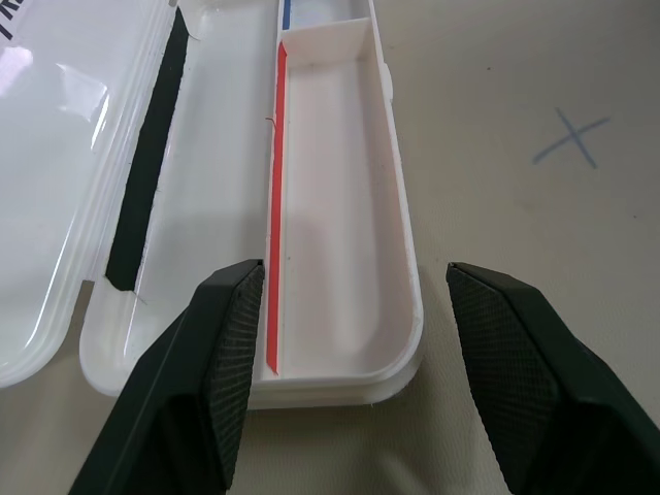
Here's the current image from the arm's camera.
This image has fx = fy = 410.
1. Compared with the point at column 100, row 229, is the point at column 294, row 154 farther from the camera? (Y/N)
Y.
2. What depth would a depth sensor at the camera report for the point at column 205, row 176?
The point at column 205, row 176 sits about 0.153 metres away.
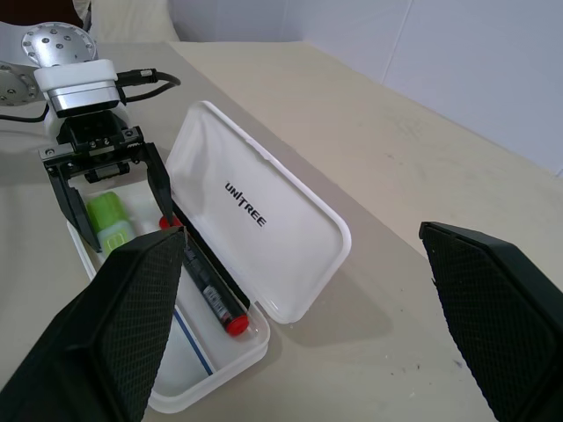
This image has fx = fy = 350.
3. Compared with the point at column 298, row 279, is the point at column 471, row 136 farther from the camera? (Y/N)
Y.
4. What depth would a depth sensor at the camera report for the point at column 500, row 288?
The point at column 500, row 288 sits about 0.067 metres away.
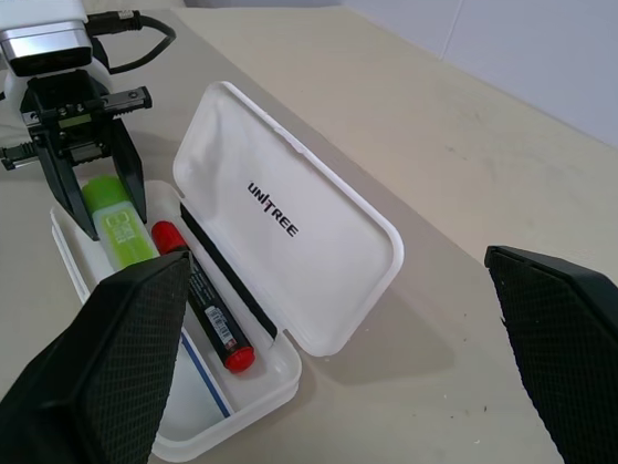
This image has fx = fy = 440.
5. Compared with the point at column 210, row 133, is the point at column 310, row 272 farther from the camera? (Y/N)
N.
6. What depth would a depth sensor at the camera report for the point at column 44, row 147?
The point at column 44, row 147 sits about 0.257 metres away.
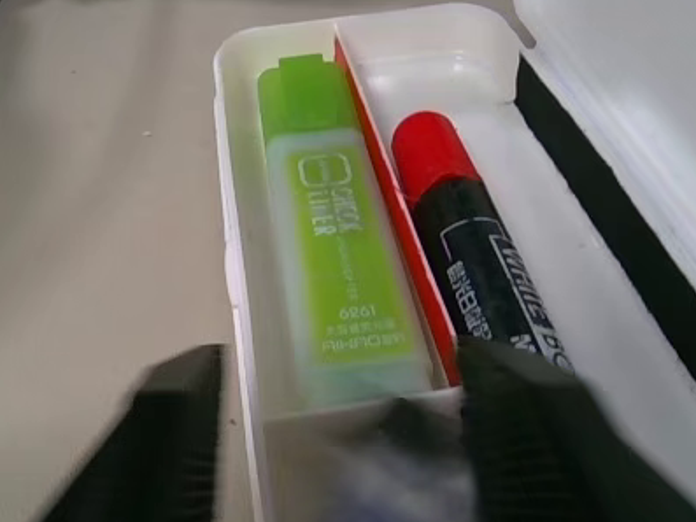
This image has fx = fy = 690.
7. Compared with the point at column 85, row 6, is the point at column 402, row 395 farther from the camera? (Y/N)
N.
8. What depth would a depth sensor at the camera report for the point at column 288, row 295?
The point at column 288, row 295 sits about 0.147 metres away.
